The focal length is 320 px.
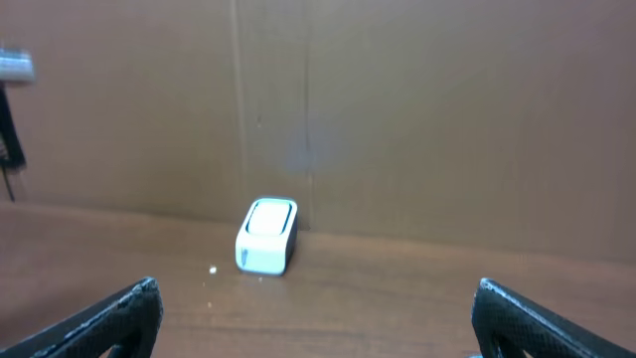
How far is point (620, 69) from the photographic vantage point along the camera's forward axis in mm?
482

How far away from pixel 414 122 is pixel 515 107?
16.1 centimetres

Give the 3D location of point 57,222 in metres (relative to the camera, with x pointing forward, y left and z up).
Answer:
(0.745, 0.603, -0.104)

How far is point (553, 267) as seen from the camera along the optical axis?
54.8 cm

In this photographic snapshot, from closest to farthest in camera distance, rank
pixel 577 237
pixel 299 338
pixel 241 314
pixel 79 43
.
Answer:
pixel 299 338, pixel 241 314, pixel 577 237, pixel 79 43

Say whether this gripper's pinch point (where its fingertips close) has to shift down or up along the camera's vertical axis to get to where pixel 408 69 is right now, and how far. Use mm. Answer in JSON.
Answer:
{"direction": "up", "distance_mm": 220}

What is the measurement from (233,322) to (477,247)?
46.0cm

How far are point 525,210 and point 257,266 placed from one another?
0.485 metres

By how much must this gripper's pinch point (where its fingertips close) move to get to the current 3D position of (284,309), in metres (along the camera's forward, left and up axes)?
(0.376, 0.044, -0.159)

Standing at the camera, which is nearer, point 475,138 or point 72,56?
point 475,138

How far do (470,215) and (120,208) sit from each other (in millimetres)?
799

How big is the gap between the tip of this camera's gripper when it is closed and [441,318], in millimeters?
424

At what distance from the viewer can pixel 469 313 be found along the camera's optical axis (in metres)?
0.454

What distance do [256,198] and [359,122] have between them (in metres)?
0.273

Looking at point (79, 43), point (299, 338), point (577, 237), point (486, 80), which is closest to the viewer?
point (299, 338)

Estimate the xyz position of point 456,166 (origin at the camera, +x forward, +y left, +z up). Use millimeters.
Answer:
(580, -256, 20)

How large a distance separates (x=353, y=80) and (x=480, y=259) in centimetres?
39.4

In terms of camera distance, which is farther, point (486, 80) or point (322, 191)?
point (322, 191)

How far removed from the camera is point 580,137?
52.1cm

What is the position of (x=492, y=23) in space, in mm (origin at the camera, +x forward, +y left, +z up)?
(498, -277, 241)

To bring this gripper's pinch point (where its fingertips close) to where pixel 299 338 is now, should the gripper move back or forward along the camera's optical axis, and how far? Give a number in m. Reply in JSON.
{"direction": "forward", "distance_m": 0.325}

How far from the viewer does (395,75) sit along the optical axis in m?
0.555

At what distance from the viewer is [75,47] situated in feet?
2.232

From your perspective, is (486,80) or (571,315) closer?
(571,315)

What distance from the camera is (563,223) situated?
567 mm

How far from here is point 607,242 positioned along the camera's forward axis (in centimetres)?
56.0

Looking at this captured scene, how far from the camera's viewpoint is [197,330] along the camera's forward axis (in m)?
0.437
